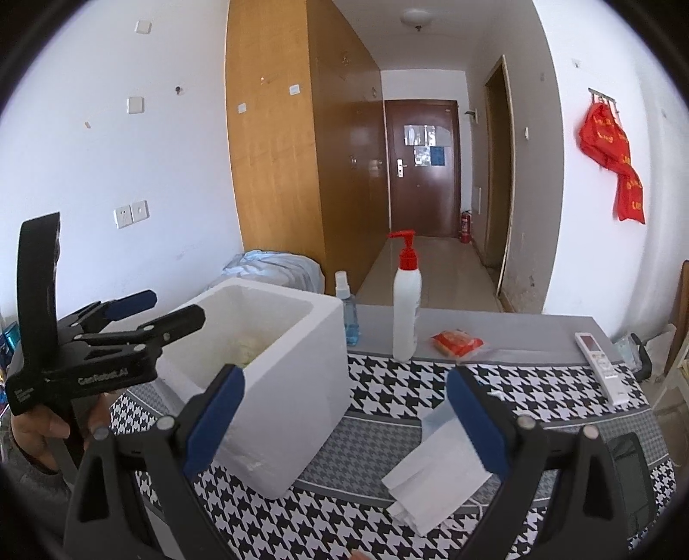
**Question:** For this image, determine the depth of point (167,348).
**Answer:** 0.8 feet

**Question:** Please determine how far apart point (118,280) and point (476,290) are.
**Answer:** 8.3 feet

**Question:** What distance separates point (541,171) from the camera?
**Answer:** 3.5 feet

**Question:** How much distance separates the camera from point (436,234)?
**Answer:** 12.0 feet

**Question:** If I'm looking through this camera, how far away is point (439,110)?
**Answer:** 9.2 feet

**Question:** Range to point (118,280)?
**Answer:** 2.7 feet

